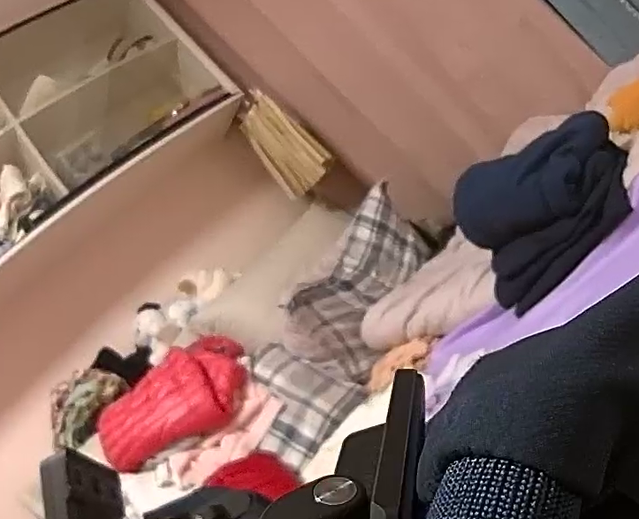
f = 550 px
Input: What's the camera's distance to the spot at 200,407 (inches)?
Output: 47.2 inches
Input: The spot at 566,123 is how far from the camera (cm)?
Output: 88.8 centimetres
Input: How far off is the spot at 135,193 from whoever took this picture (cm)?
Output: 191.9 centimetres
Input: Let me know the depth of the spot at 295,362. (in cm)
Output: 138.0 centimetres
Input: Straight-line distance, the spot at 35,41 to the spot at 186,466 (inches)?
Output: 68.7 inches
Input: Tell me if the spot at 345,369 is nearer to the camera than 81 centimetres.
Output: no
